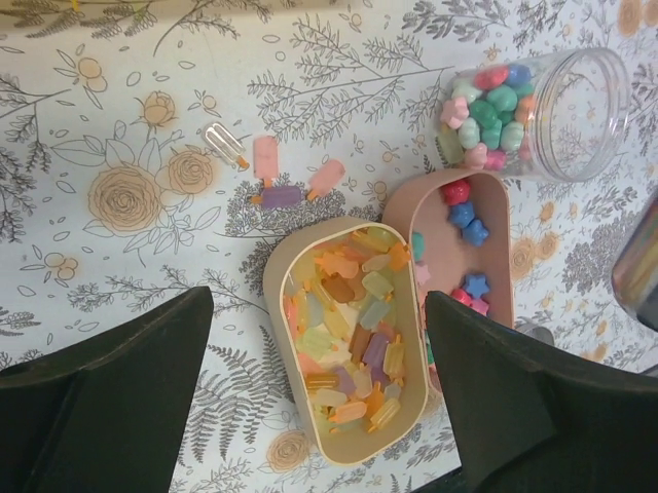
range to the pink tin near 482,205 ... 13.2 inches
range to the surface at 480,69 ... 12.0 inches
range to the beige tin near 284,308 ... 10.6 inches
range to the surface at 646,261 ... 7.0 inches
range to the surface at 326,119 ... 11.0 inches
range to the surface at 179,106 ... 9.3 inches
